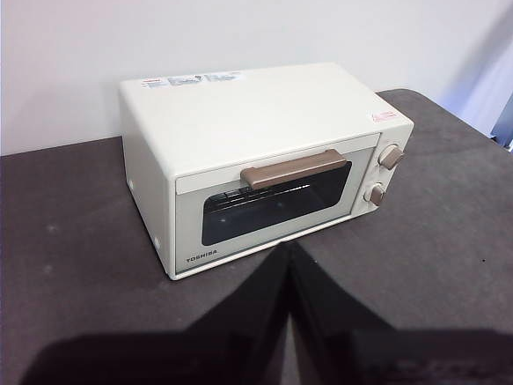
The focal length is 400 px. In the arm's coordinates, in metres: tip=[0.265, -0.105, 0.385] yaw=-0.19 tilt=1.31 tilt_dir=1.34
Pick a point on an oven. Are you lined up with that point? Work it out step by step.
Oven: pixel (265, 169)
Where the gripper would land, going straight down: below the picture
Gap right in the picture ≈ -0.003 m
Gap up in the picture ≈ 0.294 m
Picture right, in the arm's axes = (cos(yaw), sin(yaw)) = (cos(-0.19), sin(-0.19)) = (0.982, -0.189)
Picture up, in the arm's axes = (-sin(yaw), cos(yaw)) = (0.189, 0.982)
Move = gap right × picture right + gap up × picture up = -0.003 × (0.982, -0.189) + 0.294 × (0.189, 0.982) = (0.053, 0.289) m
Goal = tip + move = (0.265, -0.105) + (0.053, 0.289) = (0.318, 0.184) m
Length of the move = √(0.053² + 0.289²) = 0.294 m
Lined up (within 0.02 m)? 0.294 ≥ 0.02, so no
